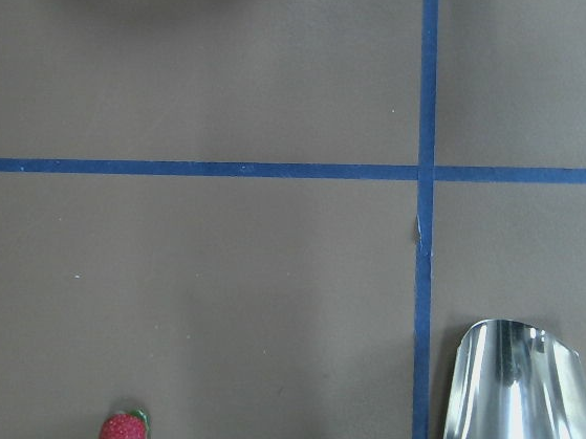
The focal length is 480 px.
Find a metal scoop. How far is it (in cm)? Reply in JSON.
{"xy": [517, 385], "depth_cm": 30.9}
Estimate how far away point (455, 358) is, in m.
0.323
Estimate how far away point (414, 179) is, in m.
0.328
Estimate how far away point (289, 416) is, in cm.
33.4
